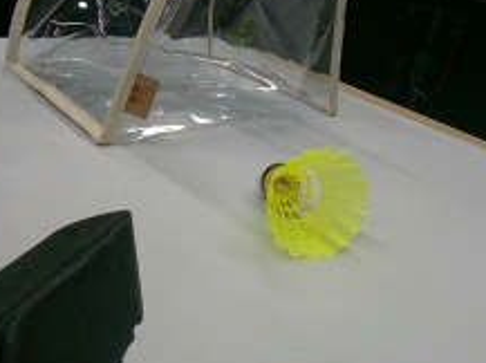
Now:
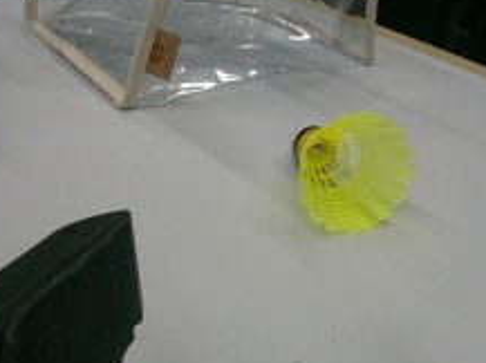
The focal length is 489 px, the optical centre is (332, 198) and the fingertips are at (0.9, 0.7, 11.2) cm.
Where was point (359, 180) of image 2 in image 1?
[320, 212]
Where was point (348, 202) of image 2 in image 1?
[310, 232]
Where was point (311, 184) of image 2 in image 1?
[276, 215]
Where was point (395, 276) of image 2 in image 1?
[352, 296]
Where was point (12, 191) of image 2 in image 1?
out of view
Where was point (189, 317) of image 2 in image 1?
[160, 327]
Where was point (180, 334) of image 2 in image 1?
[150, 342]
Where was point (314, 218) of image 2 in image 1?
[278, 243]
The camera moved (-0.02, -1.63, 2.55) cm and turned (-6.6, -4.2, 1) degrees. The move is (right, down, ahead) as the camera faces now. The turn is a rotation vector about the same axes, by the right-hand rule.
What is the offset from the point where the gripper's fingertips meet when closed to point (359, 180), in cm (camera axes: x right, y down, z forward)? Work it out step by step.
Same point in image 1: (320, 212)
Lens distortion: small
Corrected for the turn = (320, 212) rotated by (6.6, 4.2, -1) degrees = (356, 155)
Shift in y = 155 - 180 = -25 px
Pixels from centre = 155 - 198 = -43 px
Depth = (focal length * move down - pixels from centre * move ahead) / shift = (489 * (-1.63) - (-43) * 2.55) / (-25) = (-797.07 - (-109.65)) / (-25) = -687.42 / (-25) = 27.5 cm
Right of the camera = (x - centre x) * depth / focal length = (359 - 332) * 27.5 / 489 = 1.5 cm
Down from the camera = (y - centre y) * depth / focal length = (180 - 198) * 27.5 / 489 = -1.0 cm
From the fingertips = (right, down, depth) - fingertips = (1.5, -1.0, 27.5) - (0.9, 0.7, 11.2) = (0.6, -1.7, 16.3) cm
Between the fingers? no
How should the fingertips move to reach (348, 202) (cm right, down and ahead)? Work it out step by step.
Same point in image 1: (310, 232)
Lens distortion: small
Corrected for the turn = (310, 232) rotated by (6.6, 4.2, -1) degrees = (346, 176)
Shift in y = 176 - 202 = -26 px
Pixels from centre = 176 - 198 = -22 px
Depth = (focal length * move down - pixels from centre * move ahead) / shift = (489 * (-1.63) - (-22) * 2.55) / (-26) = (-797.07 - (-56.1)) / (-26) = -740.97 / (-26) = 28.5 cm
Right of the camera = (x - centre x) * depth / focal length = (348 - 332) * 28.5 / 489 = 0.9 cm
Down from the camera = (y - centre y) * depth / focal length = (202 - 198) * 28.5 / 489 = 0.2 cm
From the fingertips = (right, down, depth) - fingertips = (0.9, 0.2, 28.5) - (0.9, 0.7, 11.2) = (0.0, -0.5, 17.3) cm
Between the fingers? no
